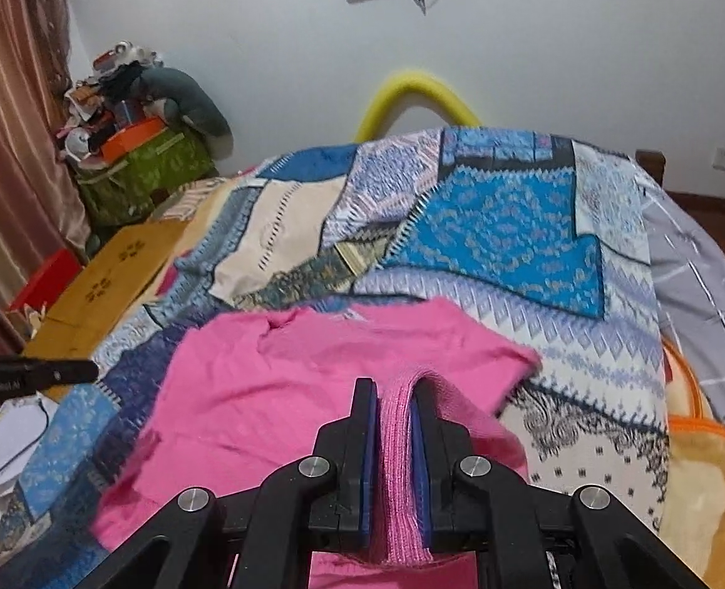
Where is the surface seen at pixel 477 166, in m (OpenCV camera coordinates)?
(0.174, -0.197, 0.551)

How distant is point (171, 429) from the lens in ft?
1.02

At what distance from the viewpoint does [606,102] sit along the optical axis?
3.411 feet

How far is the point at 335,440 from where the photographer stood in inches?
3.40

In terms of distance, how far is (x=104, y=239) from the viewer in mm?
1572

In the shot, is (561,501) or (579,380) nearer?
(561,501)

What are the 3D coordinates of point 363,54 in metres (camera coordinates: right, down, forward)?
(-0.009, -0.869, 1.205)

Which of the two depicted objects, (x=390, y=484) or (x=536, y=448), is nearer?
(x=390, y=484)

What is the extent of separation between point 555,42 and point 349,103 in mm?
795

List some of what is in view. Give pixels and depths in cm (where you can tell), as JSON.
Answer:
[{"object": "grey striped sheet", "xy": [712, 284], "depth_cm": 32.5}, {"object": "orange-and-cream blanket", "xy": [724, 485]}]

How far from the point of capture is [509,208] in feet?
1.63

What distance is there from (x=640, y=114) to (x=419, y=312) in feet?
4.38

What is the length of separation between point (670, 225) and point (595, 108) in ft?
3.15

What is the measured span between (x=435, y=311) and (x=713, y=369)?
0.32 meters

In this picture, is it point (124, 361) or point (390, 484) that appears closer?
point (390, 484)

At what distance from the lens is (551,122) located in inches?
46.27

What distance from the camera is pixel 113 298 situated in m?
0.68

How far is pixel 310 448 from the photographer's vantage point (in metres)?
0.26
